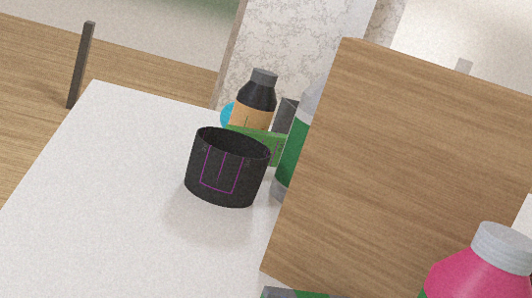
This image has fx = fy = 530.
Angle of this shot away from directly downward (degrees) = 73°
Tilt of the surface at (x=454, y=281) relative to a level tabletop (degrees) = 57°
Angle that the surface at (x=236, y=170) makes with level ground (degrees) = 89°
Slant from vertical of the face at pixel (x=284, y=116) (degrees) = 0°
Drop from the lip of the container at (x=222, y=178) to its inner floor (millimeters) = 43 mm
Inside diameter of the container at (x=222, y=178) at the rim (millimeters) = 69 mm
